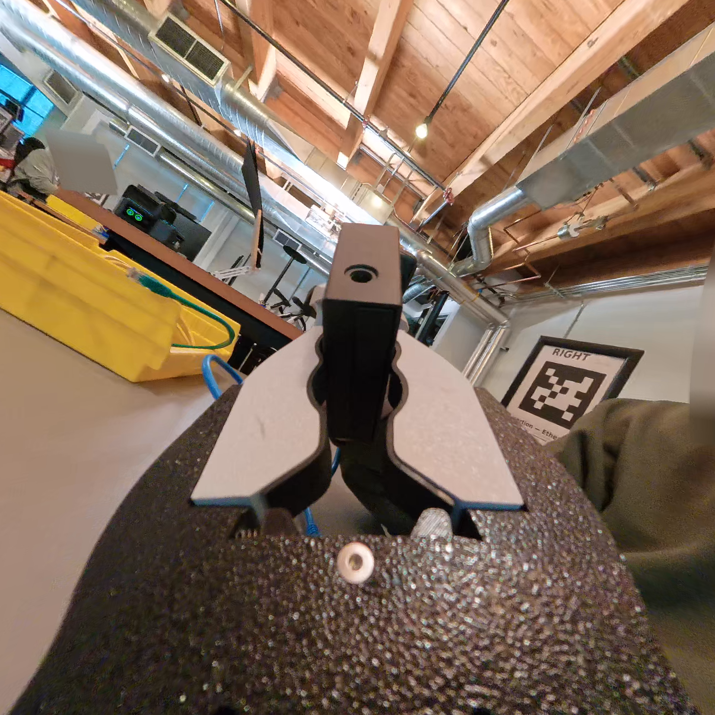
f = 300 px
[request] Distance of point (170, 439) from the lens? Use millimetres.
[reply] 268 mm, roughly.
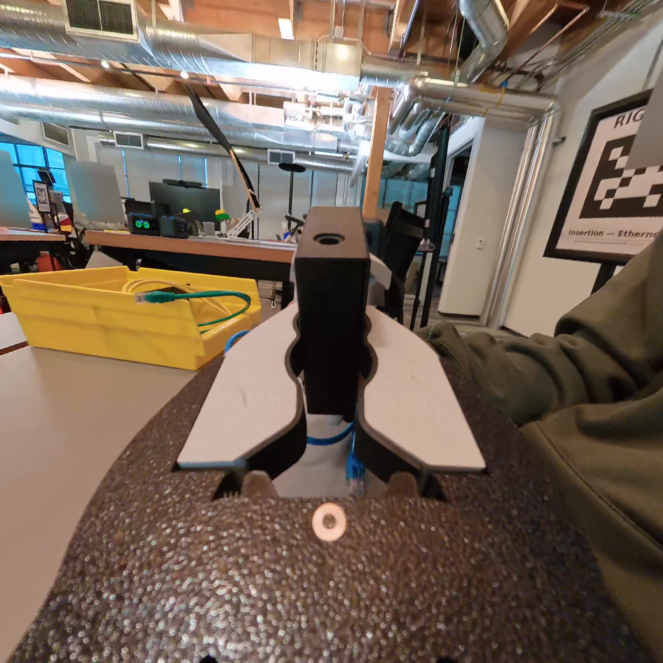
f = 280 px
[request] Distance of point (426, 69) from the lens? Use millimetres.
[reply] 3005 mm, roughly.
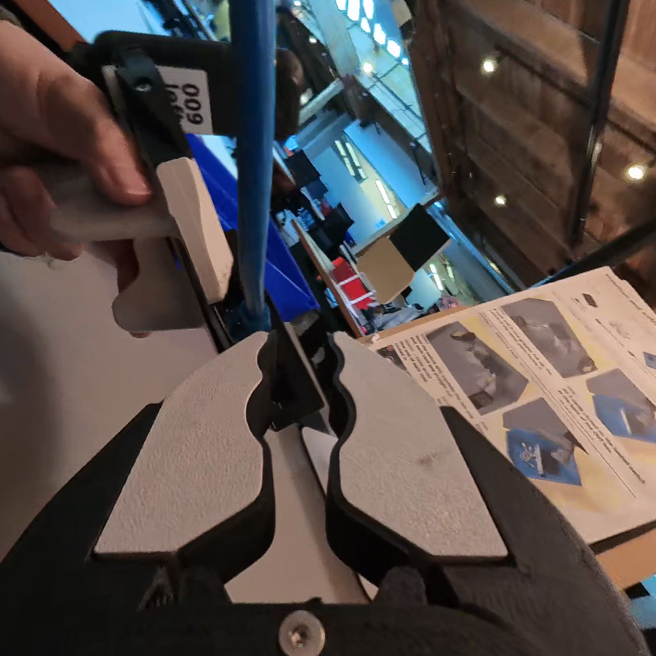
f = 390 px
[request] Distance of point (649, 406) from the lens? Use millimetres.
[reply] 480 mm, roughly.
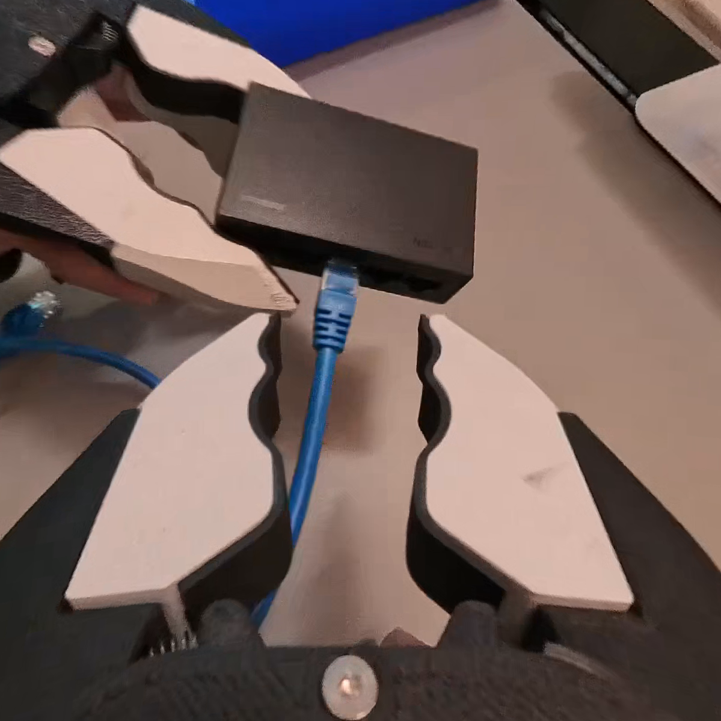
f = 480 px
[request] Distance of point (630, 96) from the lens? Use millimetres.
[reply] 387 mm, roughly.
